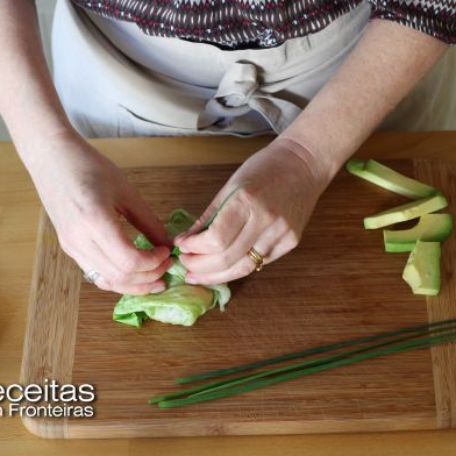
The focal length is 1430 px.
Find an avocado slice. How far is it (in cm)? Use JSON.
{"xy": [389, 178], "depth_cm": 131.2}
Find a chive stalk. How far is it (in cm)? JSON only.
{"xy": [320, 360], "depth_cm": 118.6}
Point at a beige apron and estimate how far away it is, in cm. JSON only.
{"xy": [222, 82], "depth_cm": 133.7}
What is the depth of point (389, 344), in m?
1.202
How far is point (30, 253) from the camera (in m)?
1.301
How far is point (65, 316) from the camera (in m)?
1.235
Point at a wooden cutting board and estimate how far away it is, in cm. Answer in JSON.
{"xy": [266, 327], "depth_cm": 121.9}
